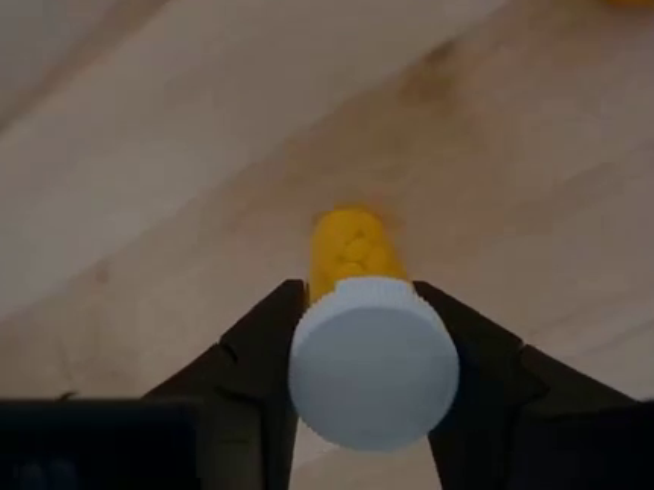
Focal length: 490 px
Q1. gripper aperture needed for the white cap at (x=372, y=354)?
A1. 26 millimeters.

